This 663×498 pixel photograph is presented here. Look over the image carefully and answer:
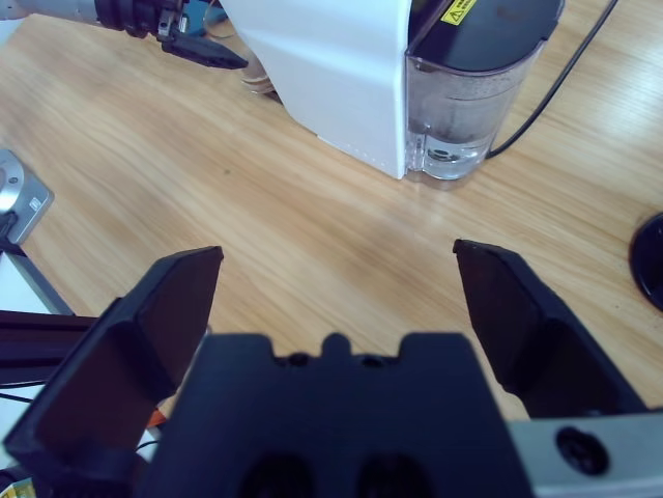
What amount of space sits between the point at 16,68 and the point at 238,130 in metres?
0.583

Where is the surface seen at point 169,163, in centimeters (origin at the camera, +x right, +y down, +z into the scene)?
(-24.1, -14.1, 43.5)

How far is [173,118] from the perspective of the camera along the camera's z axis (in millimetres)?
452

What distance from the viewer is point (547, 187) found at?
0.321 metres

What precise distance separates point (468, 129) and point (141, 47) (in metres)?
0.567

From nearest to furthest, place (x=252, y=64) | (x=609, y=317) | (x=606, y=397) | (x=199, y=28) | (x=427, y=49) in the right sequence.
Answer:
(x=606, y=397)
(x=427, y=49)
(x=609, y=317)
(x=252, y=64)
(x=199, y=28)

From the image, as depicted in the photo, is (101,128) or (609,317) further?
(101,128)

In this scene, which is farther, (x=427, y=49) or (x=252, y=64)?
(x=252, y=64)

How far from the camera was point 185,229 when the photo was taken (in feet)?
1.327

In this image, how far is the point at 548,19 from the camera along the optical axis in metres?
0.180

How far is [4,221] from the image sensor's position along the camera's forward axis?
1.522 ft

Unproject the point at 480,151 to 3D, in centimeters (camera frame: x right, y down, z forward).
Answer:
(12.9, -10.2, 28.2)

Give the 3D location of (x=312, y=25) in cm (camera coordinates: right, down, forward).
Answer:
(-2.0, -17.3, 22.3)

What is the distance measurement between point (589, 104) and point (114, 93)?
2.192 feet

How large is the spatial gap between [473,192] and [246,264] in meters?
0.275

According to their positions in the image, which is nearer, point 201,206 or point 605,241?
point 605,241

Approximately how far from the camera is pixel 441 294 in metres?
0.320

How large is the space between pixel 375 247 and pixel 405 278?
0.048 m

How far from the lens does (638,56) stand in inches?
12.91

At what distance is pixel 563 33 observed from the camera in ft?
1.158

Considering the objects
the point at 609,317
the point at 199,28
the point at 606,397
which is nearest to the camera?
the point at 606,397

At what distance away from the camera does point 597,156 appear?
0.316 metres

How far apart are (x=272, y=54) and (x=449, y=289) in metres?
0.288
